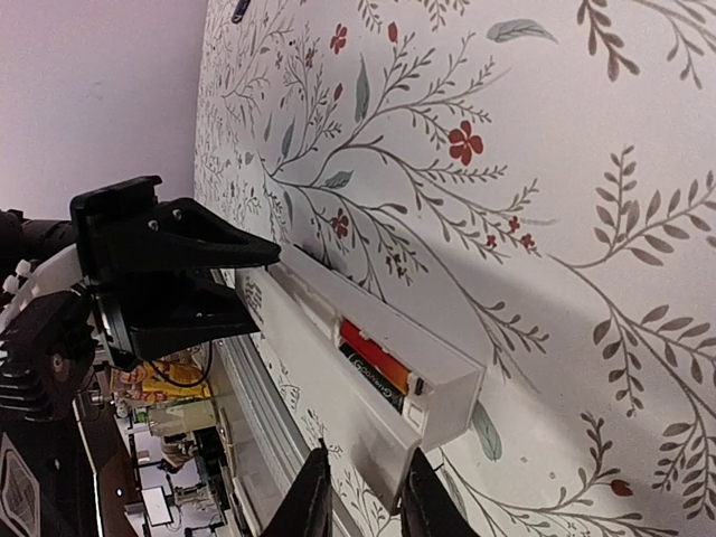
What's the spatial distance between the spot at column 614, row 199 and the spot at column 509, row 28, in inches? 2.2 inches
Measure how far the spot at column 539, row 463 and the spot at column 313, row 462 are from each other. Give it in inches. 2.7 inches
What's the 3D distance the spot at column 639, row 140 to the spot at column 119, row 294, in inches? 8.1 inches
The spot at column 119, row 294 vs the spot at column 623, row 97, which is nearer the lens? The spot at column 623, row 97
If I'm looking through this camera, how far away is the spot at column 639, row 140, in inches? 2.6 inches
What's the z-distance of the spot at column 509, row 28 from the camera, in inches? 3.5 inches
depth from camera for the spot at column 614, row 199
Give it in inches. 2.9 inches
